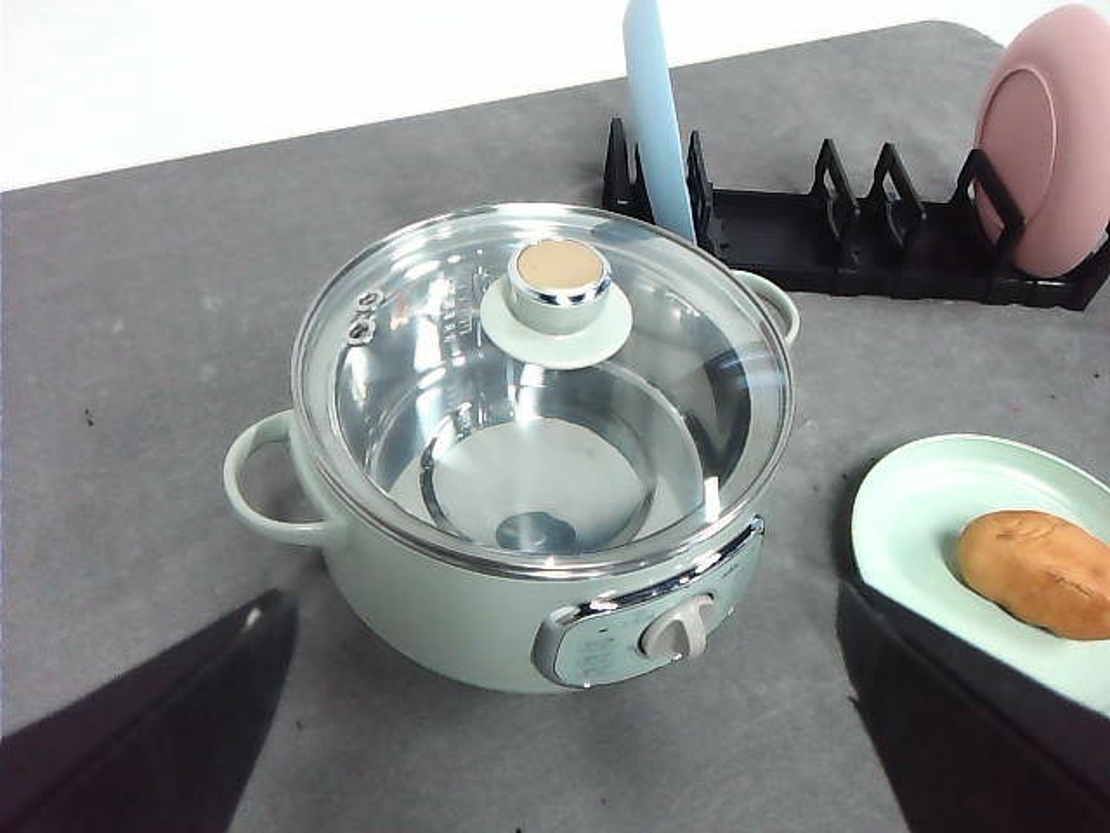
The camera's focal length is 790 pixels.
the lid located at 498,455, width
Give it in mm. Reply in plain English.
Probably around 238 millimetres.
Find the distance between the lid located at 498,455 and the camera. Give it in mm. Reply in plain English.
The depth is 474 millimetres.
